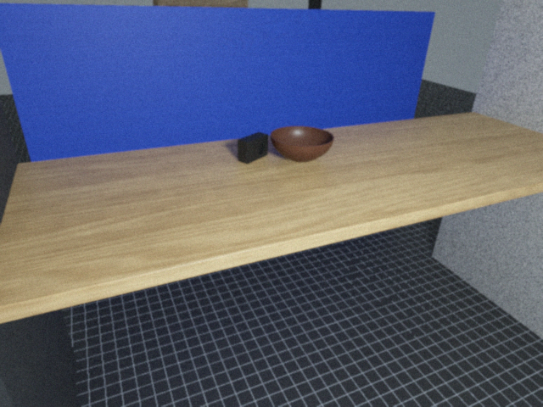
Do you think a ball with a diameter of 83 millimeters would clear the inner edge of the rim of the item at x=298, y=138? yes
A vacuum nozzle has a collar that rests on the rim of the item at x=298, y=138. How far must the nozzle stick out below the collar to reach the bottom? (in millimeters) approx. 61 millimeters
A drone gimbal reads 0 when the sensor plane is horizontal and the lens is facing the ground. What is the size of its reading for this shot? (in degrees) approx. 62°
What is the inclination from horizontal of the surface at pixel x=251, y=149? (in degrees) approx. 90°
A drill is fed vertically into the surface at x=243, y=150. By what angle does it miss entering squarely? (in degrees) approx. 90°
